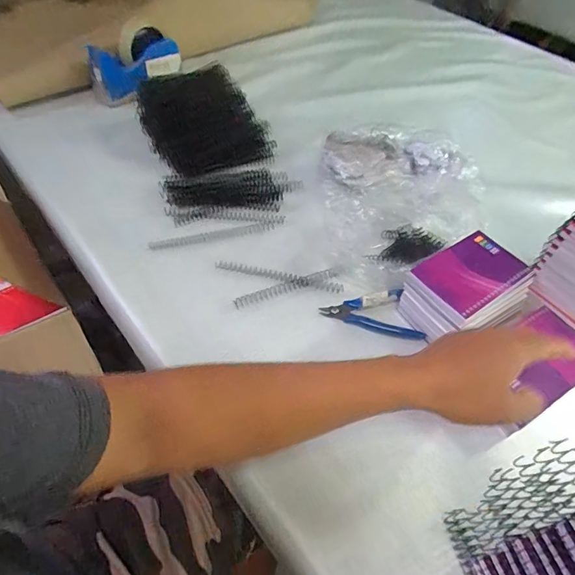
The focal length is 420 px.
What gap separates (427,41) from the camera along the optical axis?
0.989 metres

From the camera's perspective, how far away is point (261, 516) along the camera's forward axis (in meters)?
0.361

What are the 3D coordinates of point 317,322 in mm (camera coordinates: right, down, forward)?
(35, 41, 477)

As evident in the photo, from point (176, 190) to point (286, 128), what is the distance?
0.282 metres

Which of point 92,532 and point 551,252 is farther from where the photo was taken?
point 551,252

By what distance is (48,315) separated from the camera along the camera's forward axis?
59.4cm

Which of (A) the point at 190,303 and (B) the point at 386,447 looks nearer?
(B) the point at 386,447

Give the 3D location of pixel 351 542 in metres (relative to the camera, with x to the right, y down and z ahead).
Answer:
(0.053, 0.209, 0.343)

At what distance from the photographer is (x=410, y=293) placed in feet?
1.561

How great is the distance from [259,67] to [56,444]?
2.721ft

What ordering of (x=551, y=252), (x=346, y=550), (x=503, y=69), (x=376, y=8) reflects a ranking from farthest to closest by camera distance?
(x=376, y=8) → (x=503, y=69) → (x=551, y=252) → (x=346, y=550)

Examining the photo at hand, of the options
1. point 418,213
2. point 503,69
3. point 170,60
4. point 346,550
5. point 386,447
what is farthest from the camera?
point 503,69

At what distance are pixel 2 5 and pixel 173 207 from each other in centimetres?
72.6

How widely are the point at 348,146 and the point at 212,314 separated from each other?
1.054 feet

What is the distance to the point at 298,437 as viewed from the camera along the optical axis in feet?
1.063

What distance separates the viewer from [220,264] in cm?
51.9

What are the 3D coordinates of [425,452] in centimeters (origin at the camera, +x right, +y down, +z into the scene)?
(13.0, 15.5, 39.1)

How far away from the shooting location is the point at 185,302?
492 millimetres

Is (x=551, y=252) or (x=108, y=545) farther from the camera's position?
(x=551, y=252)

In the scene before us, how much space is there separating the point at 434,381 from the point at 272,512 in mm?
180

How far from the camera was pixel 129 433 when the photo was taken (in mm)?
275

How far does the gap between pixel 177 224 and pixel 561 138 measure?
0.813 meters

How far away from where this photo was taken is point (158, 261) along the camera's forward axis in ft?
1.740
